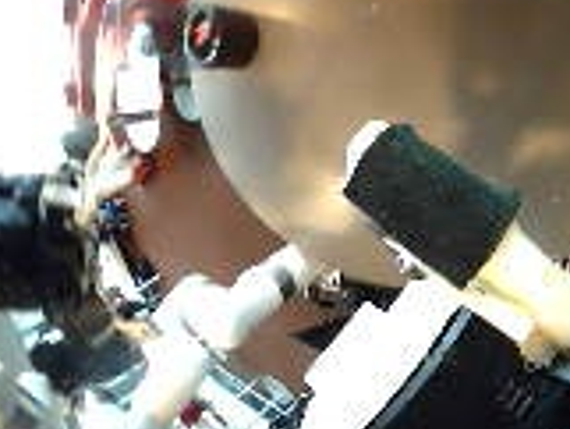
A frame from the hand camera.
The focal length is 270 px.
(1) What's the z-distance of pixel (387, 12) from the camera (cm)? Format: JSON
Solution: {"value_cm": 27.8}
(2) Roughly how far is pixel (323, 23) from pixel (270, 267) in the actual scene (cm)? Format: JSON
Solution: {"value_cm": 45.1}
(3) Find the distance between pixel (323, 23) and the camera. Answer in cm. Format: JSON
Solution: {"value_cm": 34.3}
(4) Distance, pixel (415, 125) to pixel (178, 310) (cm)? Format: JSON
Solution: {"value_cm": 50.3}
